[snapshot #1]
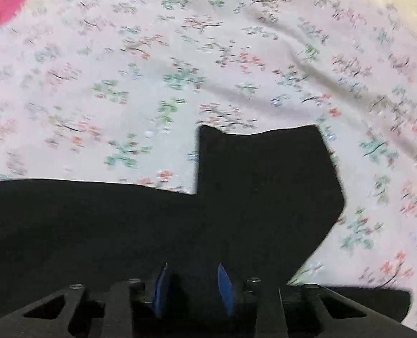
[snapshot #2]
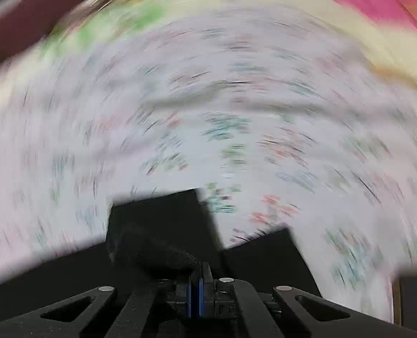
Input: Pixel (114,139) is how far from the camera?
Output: roughly 302 millimetres
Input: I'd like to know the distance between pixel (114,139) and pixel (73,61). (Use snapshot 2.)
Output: roughly 263 millimetres
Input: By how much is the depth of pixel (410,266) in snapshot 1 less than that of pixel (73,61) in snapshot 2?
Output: 246 millimetres
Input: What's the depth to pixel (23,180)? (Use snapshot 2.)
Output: roughly 307 millimetres
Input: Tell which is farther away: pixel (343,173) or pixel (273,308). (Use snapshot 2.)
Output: pixel (343,173)
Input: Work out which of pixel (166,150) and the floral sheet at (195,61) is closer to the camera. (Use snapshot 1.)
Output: pixel (166,150)
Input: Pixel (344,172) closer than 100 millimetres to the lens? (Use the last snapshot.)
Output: nope
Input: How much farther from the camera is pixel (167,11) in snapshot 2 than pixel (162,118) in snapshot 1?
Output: 219 millimetres
